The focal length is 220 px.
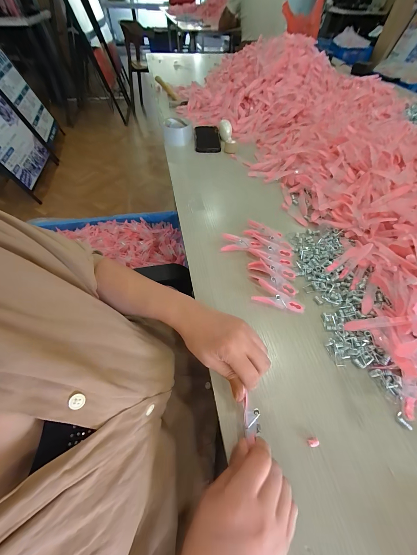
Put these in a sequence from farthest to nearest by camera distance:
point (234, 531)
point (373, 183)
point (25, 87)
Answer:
point (25, 87), point (373, 183), point (234, 531)

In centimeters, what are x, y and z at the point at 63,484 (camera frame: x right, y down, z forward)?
(-9.6, 13.7, 14.5)

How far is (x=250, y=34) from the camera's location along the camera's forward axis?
1.657 meters

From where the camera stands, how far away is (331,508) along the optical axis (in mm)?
215

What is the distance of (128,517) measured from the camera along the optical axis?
0.172 meters

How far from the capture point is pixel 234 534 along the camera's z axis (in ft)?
0.534

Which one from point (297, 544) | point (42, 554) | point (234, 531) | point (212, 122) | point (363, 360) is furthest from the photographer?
point (212, 122)

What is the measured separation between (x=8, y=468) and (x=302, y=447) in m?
0.265

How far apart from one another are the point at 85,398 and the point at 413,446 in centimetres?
34.5

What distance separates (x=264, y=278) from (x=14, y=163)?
1844 mm

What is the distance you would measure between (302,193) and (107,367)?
0.515m

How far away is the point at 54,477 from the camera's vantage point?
0.143 metres

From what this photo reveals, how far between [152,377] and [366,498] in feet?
0.815

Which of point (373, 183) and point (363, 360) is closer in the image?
point (363, 360)

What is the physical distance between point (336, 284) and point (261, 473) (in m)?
0.287

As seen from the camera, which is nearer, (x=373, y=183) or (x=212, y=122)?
(x=373, y=183)

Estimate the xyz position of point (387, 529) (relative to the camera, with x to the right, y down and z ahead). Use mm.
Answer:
(169, 238, 207)

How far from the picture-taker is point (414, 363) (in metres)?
0.267

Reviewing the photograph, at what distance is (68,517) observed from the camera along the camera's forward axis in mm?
142

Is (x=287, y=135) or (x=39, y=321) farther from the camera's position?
(x=287, y=135)

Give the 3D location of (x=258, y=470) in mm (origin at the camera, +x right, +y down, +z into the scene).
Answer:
(43, 166, 188)

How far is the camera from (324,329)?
320 millimetres

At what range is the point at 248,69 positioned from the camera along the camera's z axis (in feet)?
2.339
